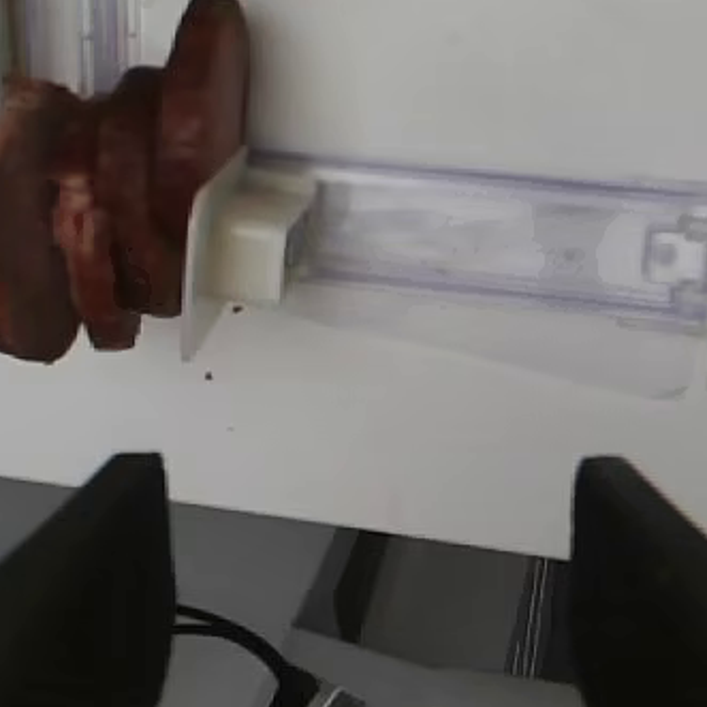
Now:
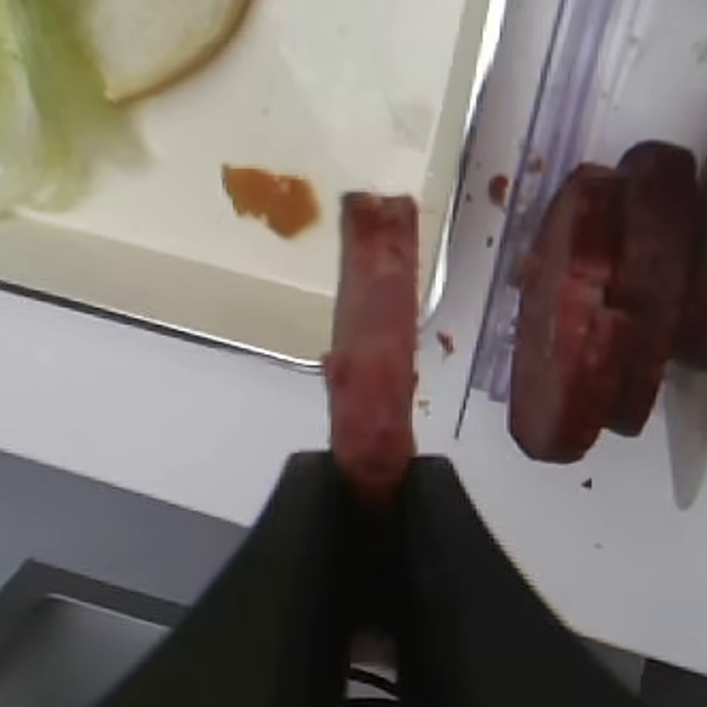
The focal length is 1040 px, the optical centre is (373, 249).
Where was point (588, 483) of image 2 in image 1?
[209, 376]
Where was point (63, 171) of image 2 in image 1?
out of view
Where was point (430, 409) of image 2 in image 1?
hidden
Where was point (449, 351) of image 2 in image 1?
hidden
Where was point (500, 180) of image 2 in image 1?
hidden
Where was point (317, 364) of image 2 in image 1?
out of view
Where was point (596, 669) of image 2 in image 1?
on the gripper
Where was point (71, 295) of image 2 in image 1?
out of view
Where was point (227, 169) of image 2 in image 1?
out of view
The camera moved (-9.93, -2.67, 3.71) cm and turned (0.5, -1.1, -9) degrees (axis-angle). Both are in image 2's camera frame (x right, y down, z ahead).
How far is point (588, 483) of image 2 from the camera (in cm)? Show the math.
In image 1: (209, 376)
Lens distortion: small
Corrected for the turn = (209, 376) rotated by (-0.5, 1.1, 9) degrees = (211, 359)
Disparity in x = 211 - 588 = -377 px
Pixels from centre = 211 - 373 = -162 px
Depth = (focal length * move right - pixels from centre * move ahead) / disparity = (1040 * (-9.93) - (-162) * 3.71) / (-377) = (-10327.2 - (-601.02)) / (-377) = -9726.18 / (-377) = 25.8 cm
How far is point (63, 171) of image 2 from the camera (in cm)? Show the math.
In image 1: out of view, so can't triangulate
Depth ~ 25.4 cm
